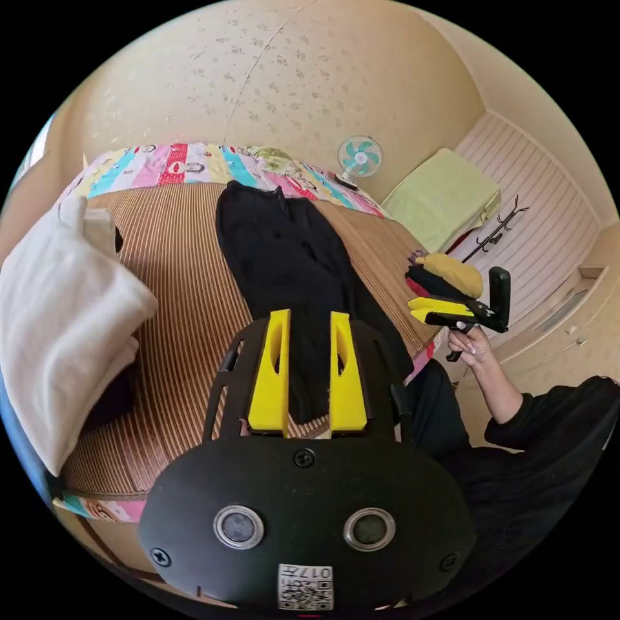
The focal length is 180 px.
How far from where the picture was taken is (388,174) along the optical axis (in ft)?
5.15

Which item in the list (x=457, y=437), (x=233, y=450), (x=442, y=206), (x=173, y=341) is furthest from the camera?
(x=442, y=206)

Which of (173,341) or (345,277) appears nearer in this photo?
(173,341)

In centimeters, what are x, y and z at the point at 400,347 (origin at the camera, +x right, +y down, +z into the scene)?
(23.5, 8.4, 46.1)

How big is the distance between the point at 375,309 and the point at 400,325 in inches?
4.51

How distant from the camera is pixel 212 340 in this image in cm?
27.8

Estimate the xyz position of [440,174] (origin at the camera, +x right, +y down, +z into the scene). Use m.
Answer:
(1.442, -1.633, 1.397)

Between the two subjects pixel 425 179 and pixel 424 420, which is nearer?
pixel 424 420

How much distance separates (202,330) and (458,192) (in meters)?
2.48

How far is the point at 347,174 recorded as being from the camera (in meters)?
1.28

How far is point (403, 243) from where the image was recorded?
1.02m

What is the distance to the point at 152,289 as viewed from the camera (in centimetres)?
26.4

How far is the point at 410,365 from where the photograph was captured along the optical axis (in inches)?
17.48

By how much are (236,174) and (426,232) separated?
194.9cm

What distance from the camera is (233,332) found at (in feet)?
0.99

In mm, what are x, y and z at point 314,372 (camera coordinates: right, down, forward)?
(0, 100, 317)

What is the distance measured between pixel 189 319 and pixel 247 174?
825 millimetres

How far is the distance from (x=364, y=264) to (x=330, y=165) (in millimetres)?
1340

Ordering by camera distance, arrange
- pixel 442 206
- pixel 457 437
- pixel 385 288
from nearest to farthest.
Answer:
1. pixel 457 437
2. pixel 385 288
3. pixel 442 206

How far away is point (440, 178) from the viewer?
1411 mm

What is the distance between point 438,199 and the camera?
150.2cm

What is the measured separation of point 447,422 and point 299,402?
0.49 m

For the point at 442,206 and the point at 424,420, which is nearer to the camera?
the point at 424,420
